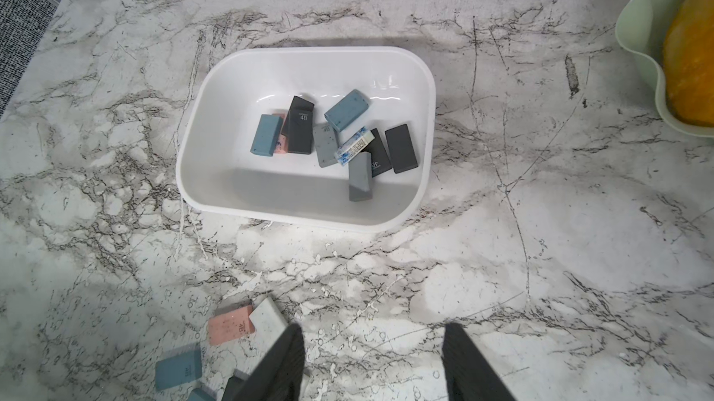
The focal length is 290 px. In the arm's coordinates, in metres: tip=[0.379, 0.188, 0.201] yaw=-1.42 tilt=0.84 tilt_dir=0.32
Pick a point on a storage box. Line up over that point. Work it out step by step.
Storage box: at (285, 192)
Going straight down, the gripper lands at: (415, 312)
Offset right in the picture ≈ -0.141 m
Offset up in the picture ≈ 0.116 m
Picture right, in the arm's axes = (cos(yaw), sin(yaw)) = (cos(-1.42), sin(-1.42)) = (0.150, -0.989)
Picture up, in the arm's axes = (-sin(yaw), cos(yaw)) = (0.989, 0.150)
Move = offset right * picture right + offset up * picture up = -0.141 * (0.150, -0.989) + 0.116 * (0.989, 0.150) = (0.094, 0.157) m
New position = tip + move = (0.379, 0.188) + (0.094, 0.157) = (0.473, 0.345) m
Length of the move = sqrt(0.094^2 + 0.157^2) = 0.183 m
Lined up already (within 0.02 m)? 0.183 >= 0.02, so no
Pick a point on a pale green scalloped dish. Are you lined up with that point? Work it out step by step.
Pale green scalloped dish: at (643, 41)
Going straight down, the gripper lands at: (415, 312)
Offset right in the picture ≈ 0.221 m
Offset up in the picture ≈ 0.218 m
Picture right, in the arm's axes = (cos(yaw), sin(yaw)) = (cos(-1.42), sin(-1.42)) = (0.150, -0.989)
Picture up, in the arm's axes = (-sin(yaw), cos(yaw)) = (0.989, 0.150)
Move = offset right * picture right + offset up * picture up = 0.221 * (0.150, -0.989) + 0.218 * (0.989, 0.150) = (0.249, -0.186) m
New position = tip + move = (0.379, 0.188) + (0.249, -0.186) = (0.628, 0.002) m
Length of the move = sqrt(0.249^2 + (-0.186)^2) = 0.311 m
Lined up (within 0.02 m)? 0.311 >= 0.02, so no
